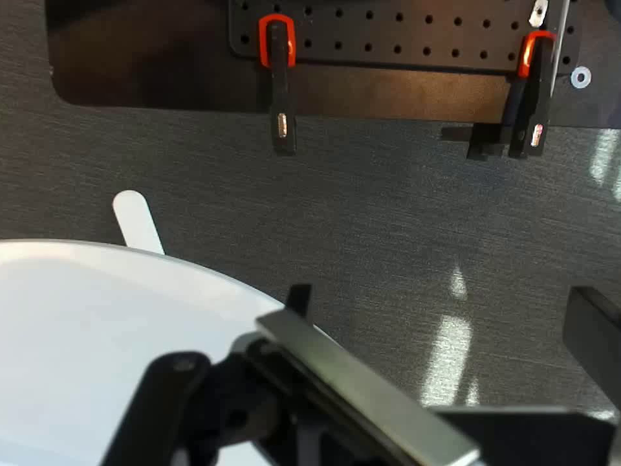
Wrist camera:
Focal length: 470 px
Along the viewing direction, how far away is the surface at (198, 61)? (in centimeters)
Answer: 40.1 cm
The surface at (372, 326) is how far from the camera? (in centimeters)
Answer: 138.0 cm
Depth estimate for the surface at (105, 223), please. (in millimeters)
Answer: 1307 mm
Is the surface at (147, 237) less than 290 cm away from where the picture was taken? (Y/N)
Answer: Y
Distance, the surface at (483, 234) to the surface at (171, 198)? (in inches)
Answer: 34.2 in
